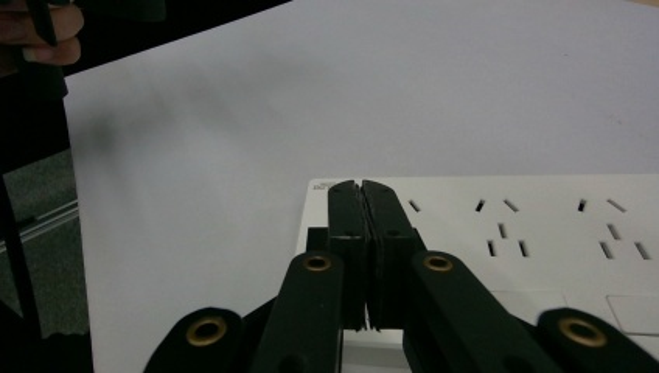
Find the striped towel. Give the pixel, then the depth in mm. I'd need a view that shows the striped towel, and this one doesn't.
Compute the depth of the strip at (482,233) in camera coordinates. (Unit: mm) approximately 148 mm
